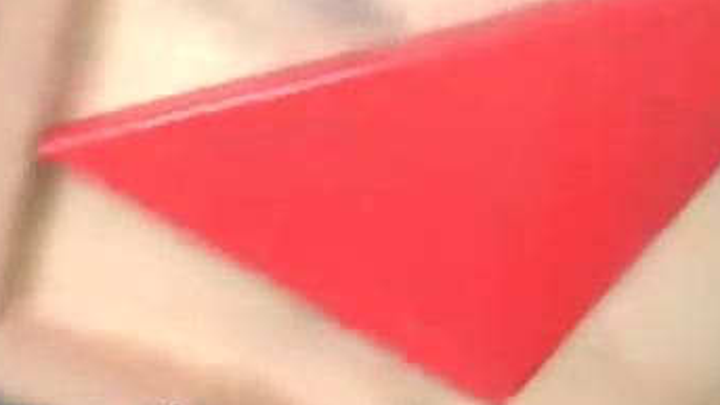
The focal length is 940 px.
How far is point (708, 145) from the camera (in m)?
0.112
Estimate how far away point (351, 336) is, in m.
0.135
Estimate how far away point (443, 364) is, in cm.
13.0
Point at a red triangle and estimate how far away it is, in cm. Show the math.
Position in the image: (490, 212)
Edge pixels: (470, 23), (552, 351)
Span in pixels = √((552 − 470)² + (351 − 23)²) = 338 px
True span ≈ 4.5 cm
Distance = focal length × true span ÷ span in pixels = 940 × 4.5 ÷ 338 = 12.5 cm
